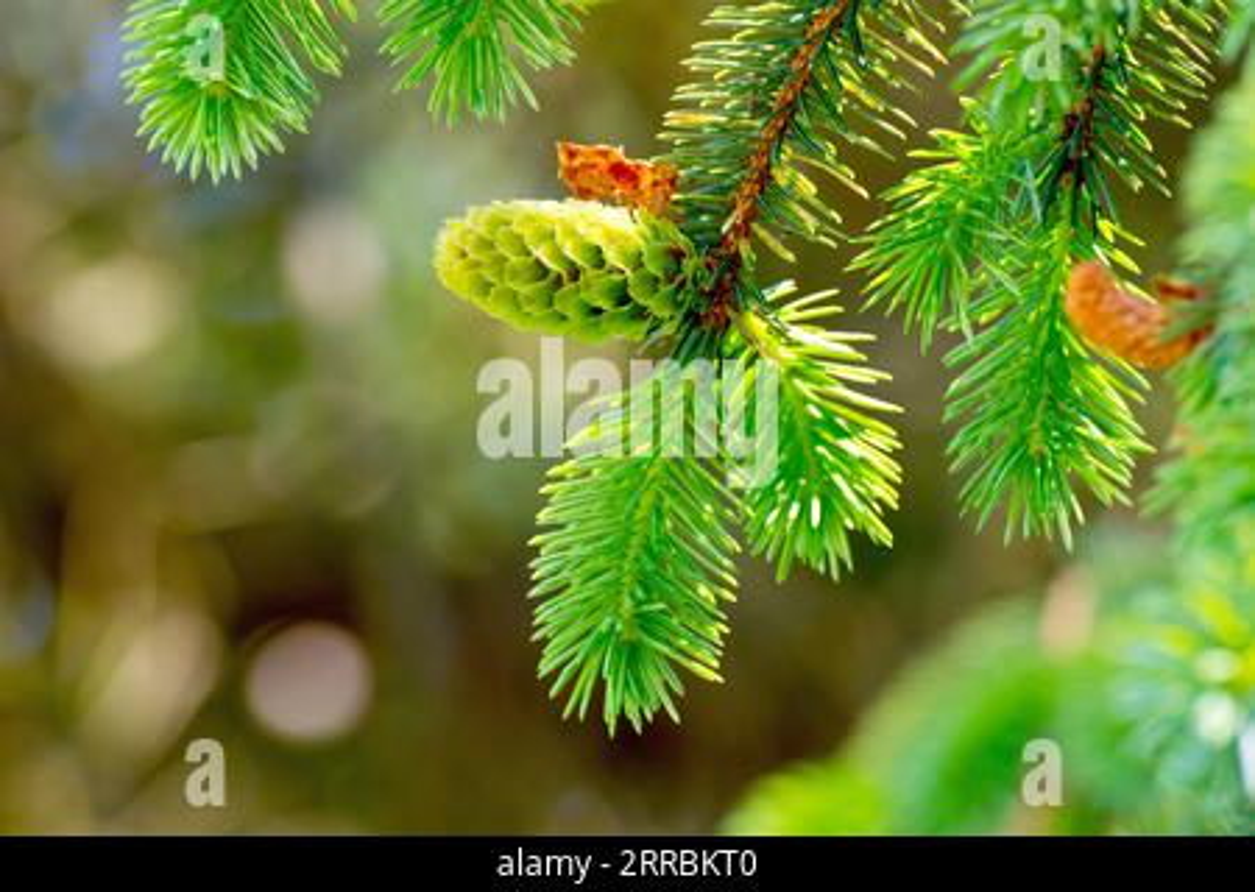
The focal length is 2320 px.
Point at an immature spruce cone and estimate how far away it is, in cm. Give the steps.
Position in the image: (570, 268)
Edge pixels: (436, 252), (693, 282)
Size in the image = sqrt((693 - 436)^2 + (282 - 252)^2) = 259 px
True size ≈ 5.2 cm
Depth = focal length * true size / size in the image = 2320 * 5.2 / 259 = 46.6 cm
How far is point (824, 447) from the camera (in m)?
0.48
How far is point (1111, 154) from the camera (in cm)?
48.0
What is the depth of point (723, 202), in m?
0.49
